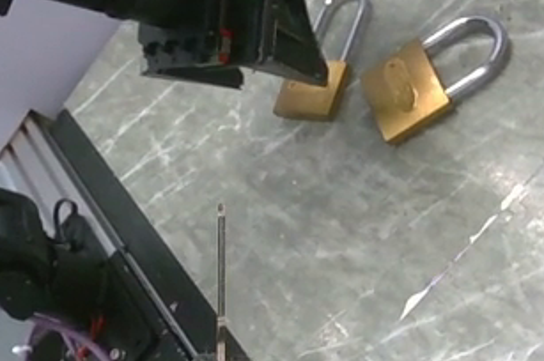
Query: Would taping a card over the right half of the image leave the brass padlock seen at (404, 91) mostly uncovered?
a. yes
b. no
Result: b.
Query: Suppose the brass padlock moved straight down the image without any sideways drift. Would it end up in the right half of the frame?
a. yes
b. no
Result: a.
